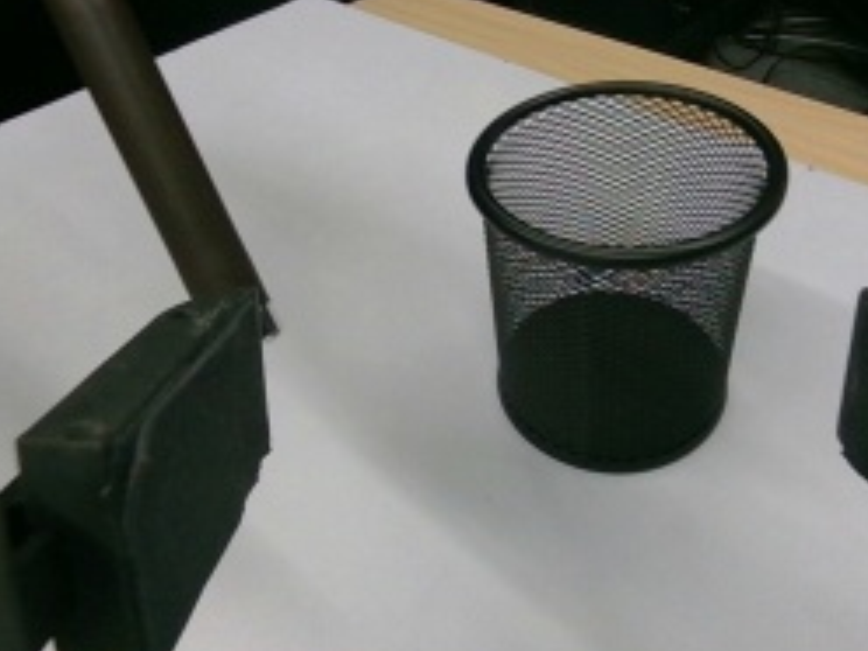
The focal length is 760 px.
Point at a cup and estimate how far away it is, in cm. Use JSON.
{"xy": [628, 169], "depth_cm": 26.4}
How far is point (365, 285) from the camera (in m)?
0.333
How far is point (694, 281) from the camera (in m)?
0.199
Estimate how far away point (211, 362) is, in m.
0.078
